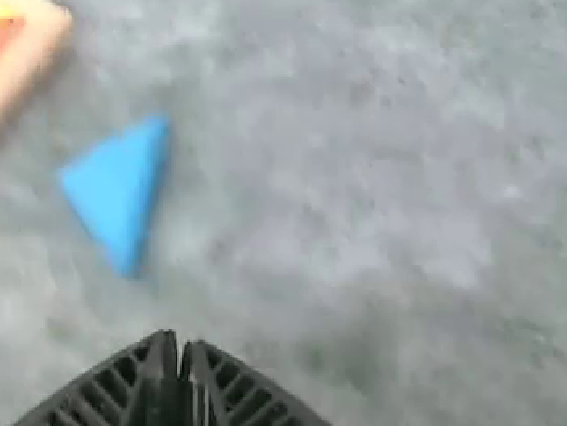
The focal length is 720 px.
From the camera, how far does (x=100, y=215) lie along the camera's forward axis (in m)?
0.194

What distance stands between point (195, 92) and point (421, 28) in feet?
0.257

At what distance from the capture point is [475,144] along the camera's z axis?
9.05 inches

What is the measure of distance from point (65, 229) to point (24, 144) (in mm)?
28

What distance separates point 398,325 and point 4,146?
0.121 m

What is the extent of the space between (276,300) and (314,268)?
0.049 feet

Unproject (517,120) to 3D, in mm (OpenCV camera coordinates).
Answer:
(74, -29, 236)

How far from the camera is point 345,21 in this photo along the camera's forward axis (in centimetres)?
23.5

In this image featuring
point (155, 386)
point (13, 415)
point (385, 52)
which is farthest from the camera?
point (385, 52)

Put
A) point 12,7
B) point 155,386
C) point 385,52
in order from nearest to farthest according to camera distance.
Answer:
point 155,386 < point 12,7 < point 385,52

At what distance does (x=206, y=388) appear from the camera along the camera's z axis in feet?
0.374

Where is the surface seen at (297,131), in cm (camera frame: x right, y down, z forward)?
(0.4, -2.4, 21.8)

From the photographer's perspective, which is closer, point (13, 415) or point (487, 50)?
point (13, 415)

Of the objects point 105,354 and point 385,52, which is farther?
point 385,52

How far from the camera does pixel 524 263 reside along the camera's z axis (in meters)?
0.219

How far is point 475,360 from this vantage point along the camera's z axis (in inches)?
8.10

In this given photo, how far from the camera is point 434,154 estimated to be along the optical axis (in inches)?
8.88

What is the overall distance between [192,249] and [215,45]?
2.55 inches

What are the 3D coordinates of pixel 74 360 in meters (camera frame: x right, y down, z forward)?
(-0.054, 0.038, 0.183)

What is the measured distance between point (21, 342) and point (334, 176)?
0.325ft

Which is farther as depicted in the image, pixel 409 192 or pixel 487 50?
pixel 487 50

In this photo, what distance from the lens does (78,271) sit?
0.190 metres

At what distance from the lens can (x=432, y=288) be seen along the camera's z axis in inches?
8.29
